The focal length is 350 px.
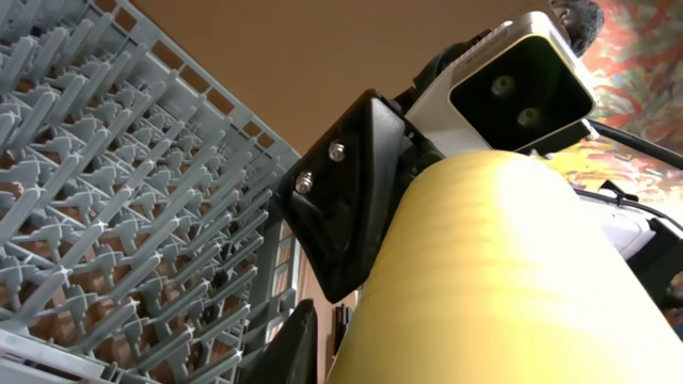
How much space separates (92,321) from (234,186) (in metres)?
0.274

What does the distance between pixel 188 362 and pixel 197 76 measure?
1.426 feet

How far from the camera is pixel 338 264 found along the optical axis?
112mm

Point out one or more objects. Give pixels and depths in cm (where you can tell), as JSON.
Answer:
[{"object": "rack", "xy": [107, 160], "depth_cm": 41.4}, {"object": "cup", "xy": [511, 278]}]

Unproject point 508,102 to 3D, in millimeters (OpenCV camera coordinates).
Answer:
(70, -38, 144)

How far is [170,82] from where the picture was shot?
55.5cm

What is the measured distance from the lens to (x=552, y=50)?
12.7 centimetres

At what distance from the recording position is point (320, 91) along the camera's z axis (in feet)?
2.231

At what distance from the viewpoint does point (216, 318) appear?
413mm

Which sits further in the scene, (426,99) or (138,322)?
(138,322)

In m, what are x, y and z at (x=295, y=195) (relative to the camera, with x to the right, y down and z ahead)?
(-0.019, 0.001, 0.142)

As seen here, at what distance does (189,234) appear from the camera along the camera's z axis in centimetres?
46.3

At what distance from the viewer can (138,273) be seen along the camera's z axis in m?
0.322

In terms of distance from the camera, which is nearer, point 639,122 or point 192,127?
point 192,127

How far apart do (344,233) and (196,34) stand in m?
0.624

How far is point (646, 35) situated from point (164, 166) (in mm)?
3159

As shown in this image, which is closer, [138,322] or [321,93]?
[138,322]

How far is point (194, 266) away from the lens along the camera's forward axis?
417 mm
